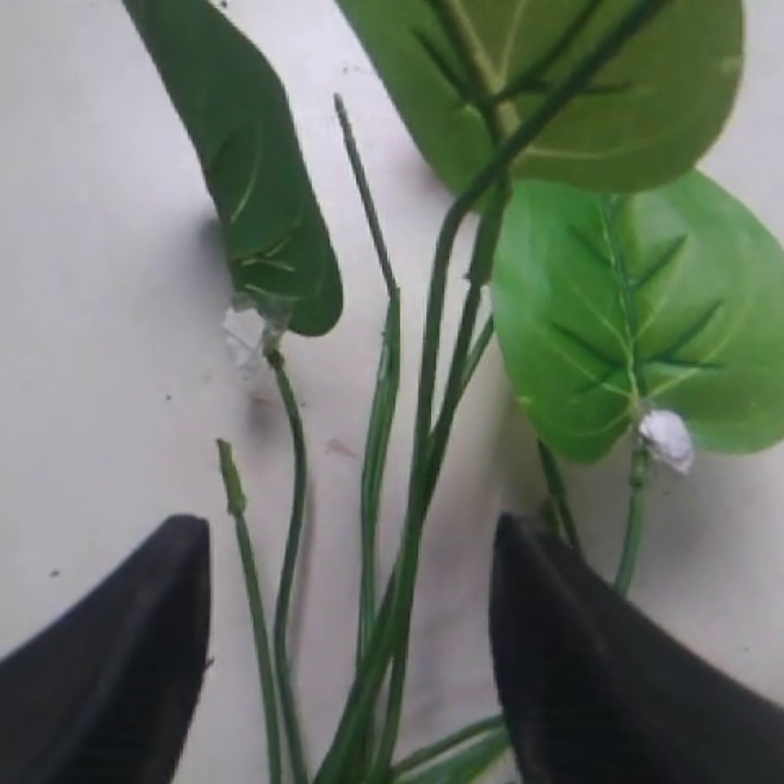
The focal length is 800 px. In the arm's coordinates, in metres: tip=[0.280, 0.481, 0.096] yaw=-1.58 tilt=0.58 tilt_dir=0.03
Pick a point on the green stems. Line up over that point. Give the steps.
Green stems: pixel (402, 538)
Going straight down, the gripper lands at: (355, 556)
Offset right in the picture ≈ 0.013 m
Offset up in the picture ≈ 0.005 m
Picture right, in the arm's axes = (cos(yaw), sin(yaw)) = (cos(-1.58), sin(-1.58)) = (-0.009, -1.000)
Picture up, in the arm's axes = (-sin(yaw), cos(yaw)) = (1.000, -0.009)
Move = offset right * picture right + offset up * picture up = 0.013 * (-0.009, -1.000) + 0.005 * (1.000, -0.009) = (0.005, -0.013) m
New position = tip + move = (0.280, 0.481) + (0.005, -0.013) = (0.285, 0.468) m
Length of the move = sqrt(0.005^2 + (-0.013)^2) = 0.014 m
Lined up before moving (within 0.02 m)? 0.014 < 0.02, so yes
